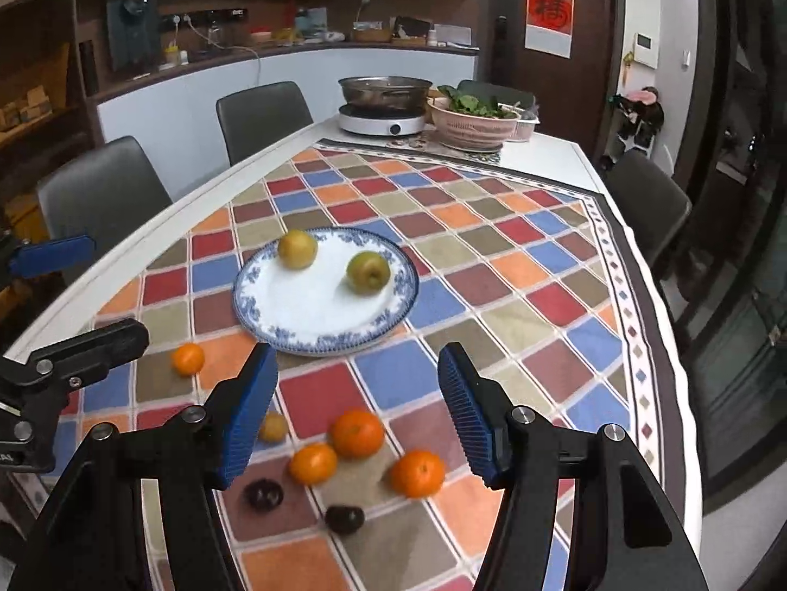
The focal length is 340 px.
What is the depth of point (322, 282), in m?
0.40
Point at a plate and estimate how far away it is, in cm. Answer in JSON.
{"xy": [305, 312], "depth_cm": 36.4}
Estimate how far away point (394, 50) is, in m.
1.73
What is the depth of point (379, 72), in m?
1.84
